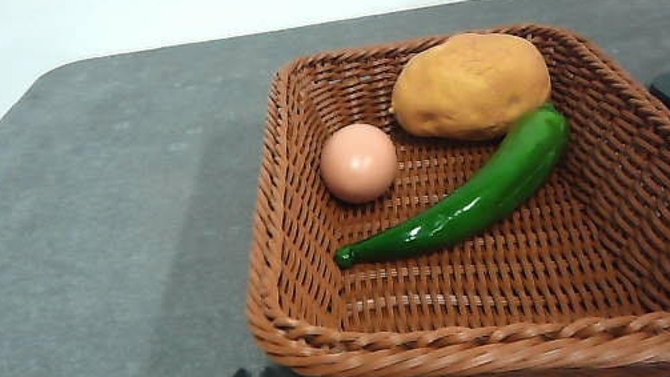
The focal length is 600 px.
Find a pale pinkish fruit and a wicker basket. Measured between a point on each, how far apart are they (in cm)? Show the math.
Pale pinkish fruit: pixel (360, 163), depth ~ 33.0 cm
Wicker basket: pixel (446, 349), depth ~ 19.4 cm
Offset in the image plane ~ 7.7 cm
Depth offset = 33.0 - 19.4 = 13.6 cm
Distance = sqrt(offset in the image plane**2 + depth offset**2) = sqrt(7.7**2 + 13.6**2) = 15.6 cm
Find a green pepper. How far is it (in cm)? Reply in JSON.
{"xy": [460, 203], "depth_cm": 30.2}
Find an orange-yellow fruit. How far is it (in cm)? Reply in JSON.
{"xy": [472, 83], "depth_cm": 35.3}
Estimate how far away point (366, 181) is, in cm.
33.0
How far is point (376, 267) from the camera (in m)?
0.306
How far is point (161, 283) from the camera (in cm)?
34.4
